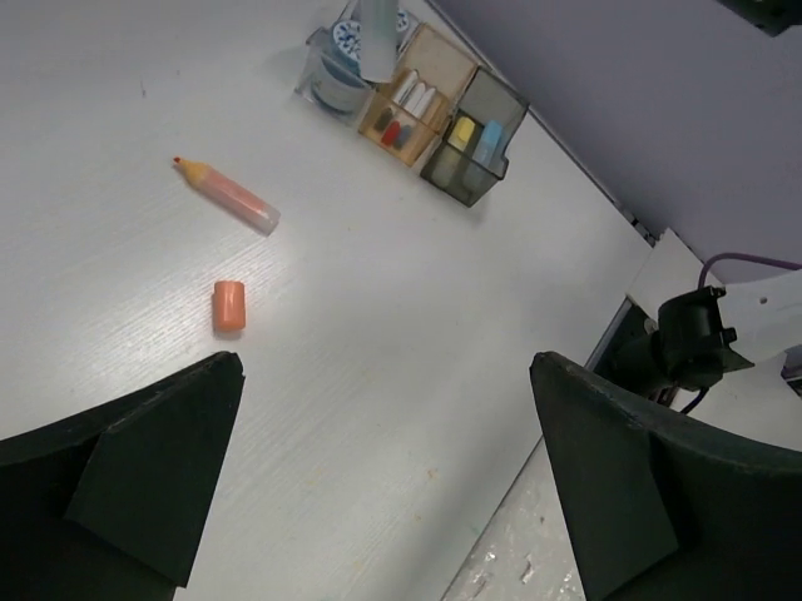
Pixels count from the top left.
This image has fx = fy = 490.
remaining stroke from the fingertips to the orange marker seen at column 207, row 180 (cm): 28
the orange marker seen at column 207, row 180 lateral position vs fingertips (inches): left: 7
